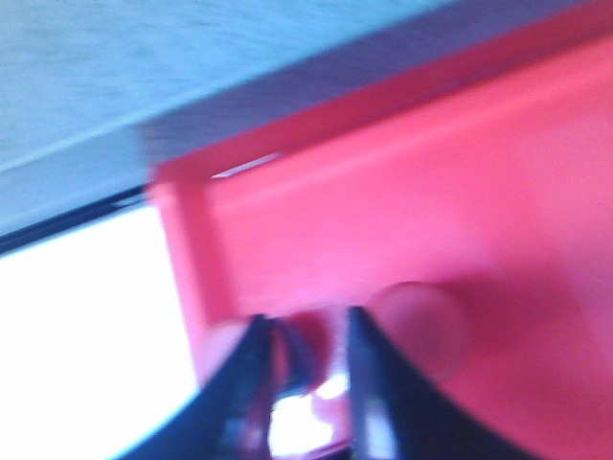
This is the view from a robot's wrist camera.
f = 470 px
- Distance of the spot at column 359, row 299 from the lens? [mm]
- 257 millimeters.
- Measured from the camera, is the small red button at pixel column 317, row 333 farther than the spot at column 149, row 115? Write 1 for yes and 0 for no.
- 1
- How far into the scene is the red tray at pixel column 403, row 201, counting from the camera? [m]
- 0.266 meters.
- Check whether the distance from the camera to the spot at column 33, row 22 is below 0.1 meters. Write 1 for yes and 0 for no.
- 0
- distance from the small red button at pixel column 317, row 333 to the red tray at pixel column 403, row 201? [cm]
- 8.8 centimeters.
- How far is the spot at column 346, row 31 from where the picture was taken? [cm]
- 19.4 centimeters.
